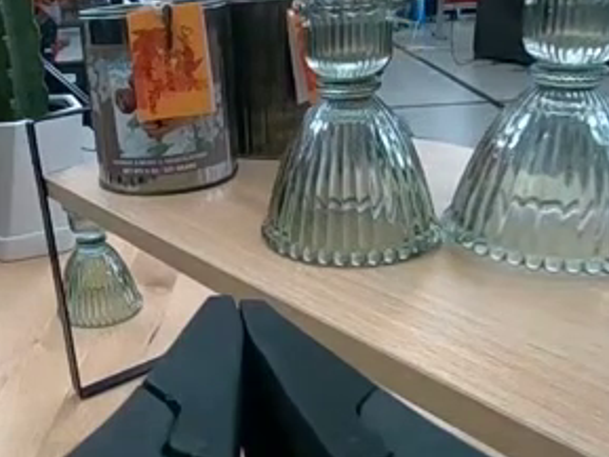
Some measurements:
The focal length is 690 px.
What's the distance from my viewpoint to the surface at 163,169?
1) 332 mm
2) 234 mm
1
How distant is the surface at 26,175 from the surface at 49,325?
1) 174 mm
2) 81 mm
1
How far apart are the surface at 378,291 and the surface at 300,399 in real space, point to point?
1) 266 mm
2) 711 mm
3) 435 mm
4) 163 mm
4
Tell me the depth offset from the surface at 378,291 to the surface at 20,173.
1) 375 mm
2) 548 mm
1
The surface at 26,175 or the surface at 167,367: which one is farther away from the camera?
1) the surface at 26,175
2) the surface at 167,367
1
How far away from the viewer does the surface at 300,399 sit?
1) 74 mm
2) 35 mm
1
How far off is the surface at 49,325 from whoever took this picture?
1) 718 mm
2) 512 mm
2
